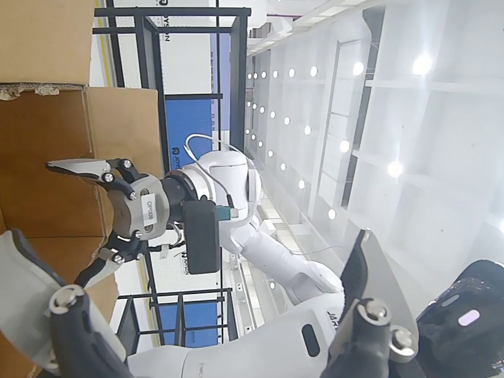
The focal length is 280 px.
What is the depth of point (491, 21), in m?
2.956
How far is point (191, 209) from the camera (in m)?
0.258
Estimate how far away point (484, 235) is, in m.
3.284
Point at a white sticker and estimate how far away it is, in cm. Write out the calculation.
Position in the image: (148, 199)
Edges: (147, 194), (151, 224)
Apparent span = √((151 − 147)² + (224 − 194)²) = 30 px
Real span ≈ 3.5 cm
Depth = focal length × real span / apparent span = 280 × 3.5 / 30 = 32.7 cm
